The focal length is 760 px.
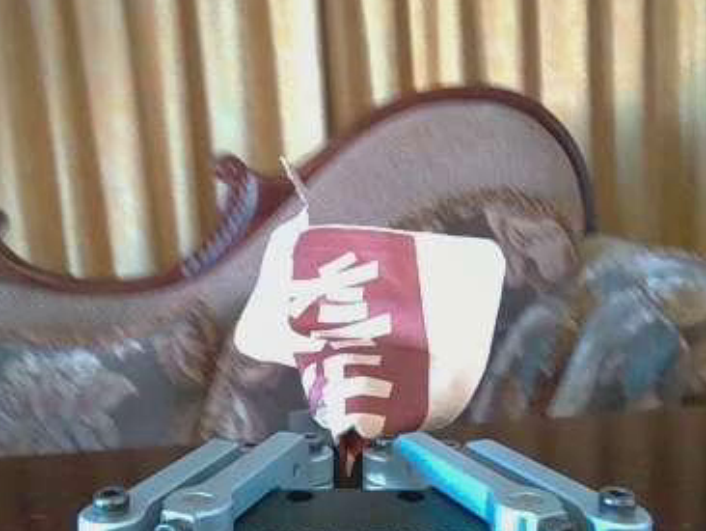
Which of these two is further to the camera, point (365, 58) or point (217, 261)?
point (365, 58)

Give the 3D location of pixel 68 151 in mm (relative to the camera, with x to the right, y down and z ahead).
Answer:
(-840, -337, 2173)

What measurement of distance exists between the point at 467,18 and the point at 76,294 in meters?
1.348

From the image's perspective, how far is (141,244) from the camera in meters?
2.219

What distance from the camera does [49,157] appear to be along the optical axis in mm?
2176

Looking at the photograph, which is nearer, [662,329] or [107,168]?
[662,329]

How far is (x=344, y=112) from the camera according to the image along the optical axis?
2.193 m

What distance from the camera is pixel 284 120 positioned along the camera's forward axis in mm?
2185

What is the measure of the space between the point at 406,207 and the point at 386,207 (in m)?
0.042

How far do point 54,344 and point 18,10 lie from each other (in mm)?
1117

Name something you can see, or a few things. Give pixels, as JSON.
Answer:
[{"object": "red-and-white wrapper", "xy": [365, 335]}]

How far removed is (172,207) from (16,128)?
512 mm

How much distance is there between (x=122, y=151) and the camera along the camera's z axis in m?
2.172

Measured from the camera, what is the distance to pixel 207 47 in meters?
2.139

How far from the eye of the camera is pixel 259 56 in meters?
2.151

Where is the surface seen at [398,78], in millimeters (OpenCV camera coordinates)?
(131, -550, 2221)

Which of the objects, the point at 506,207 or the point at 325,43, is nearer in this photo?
the point at 506,207

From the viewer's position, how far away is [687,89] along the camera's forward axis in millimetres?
2270
